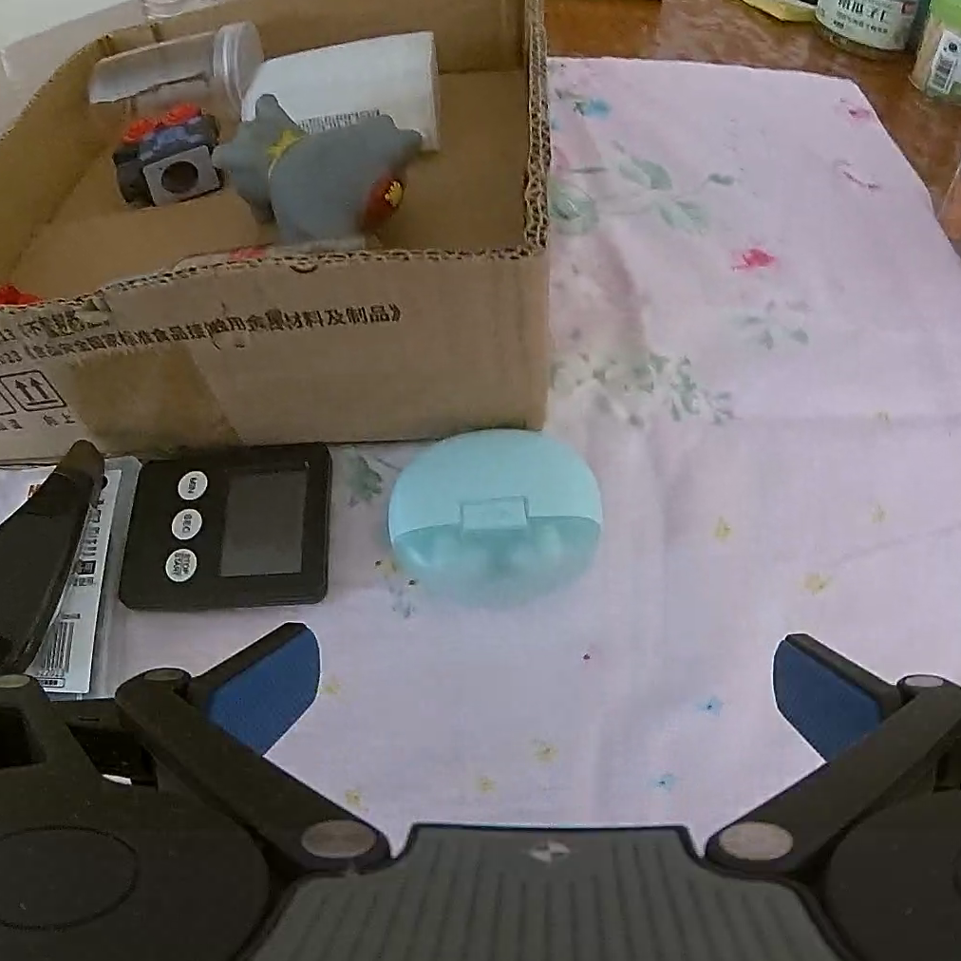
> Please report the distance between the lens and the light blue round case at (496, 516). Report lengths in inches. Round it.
7 in.
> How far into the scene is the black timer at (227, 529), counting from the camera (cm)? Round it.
20 cm.
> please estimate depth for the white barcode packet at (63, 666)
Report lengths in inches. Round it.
7 in.
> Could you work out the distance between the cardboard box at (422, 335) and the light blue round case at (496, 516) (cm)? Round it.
5 cm.
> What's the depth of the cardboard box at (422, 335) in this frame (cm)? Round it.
18 cm.
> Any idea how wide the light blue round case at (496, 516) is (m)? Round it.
0.06 m.
